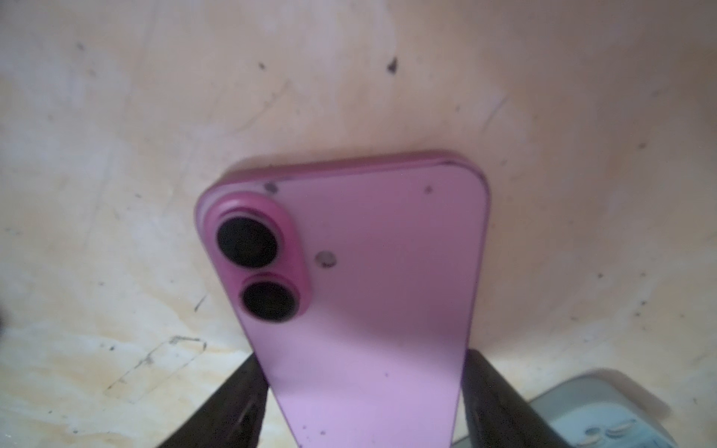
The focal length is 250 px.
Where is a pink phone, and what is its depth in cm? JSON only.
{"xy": [379, 240], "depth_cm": 6.3}
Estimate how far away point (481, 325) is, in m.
0.090
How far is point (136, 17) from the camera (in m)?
0.047
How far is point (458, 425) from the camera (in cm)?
12.4
